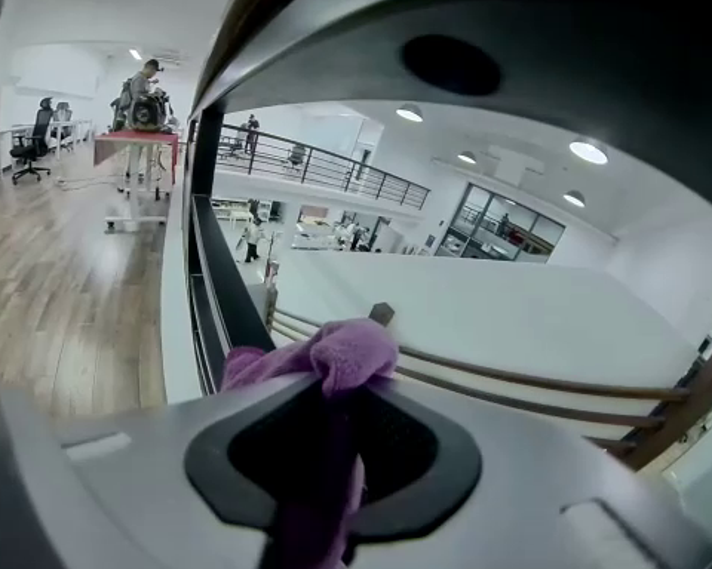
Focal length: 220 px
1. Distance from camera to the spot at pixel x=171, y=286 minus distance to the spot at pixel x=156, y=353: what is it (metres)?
0.24 m.
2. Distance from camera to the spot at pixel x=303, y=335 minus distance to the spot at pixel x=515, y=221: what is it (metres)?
-2.88 m.
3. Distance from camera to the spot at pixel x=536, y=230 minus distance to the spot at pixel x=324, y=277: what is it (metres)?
2.75 m.
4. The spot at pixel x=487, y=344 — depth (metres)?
1.31 m.
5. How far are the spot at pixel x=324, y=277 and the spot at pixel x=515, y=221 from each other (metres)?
6.25 m.
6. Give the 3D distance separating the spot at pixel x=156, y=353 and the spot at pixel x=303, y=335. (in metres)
2.14 m.
